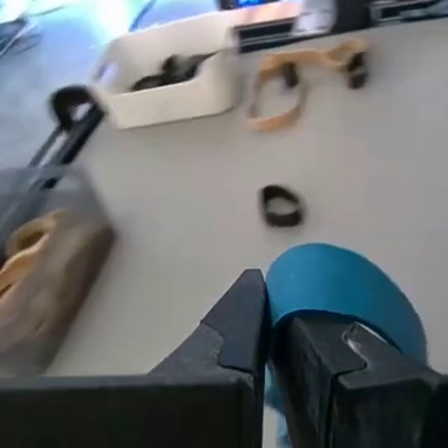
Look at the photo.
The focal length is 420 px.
How wide is the white basket near column 201, row 96 from the gripper's point of view? (in metres) Leave out the unit.
0.199
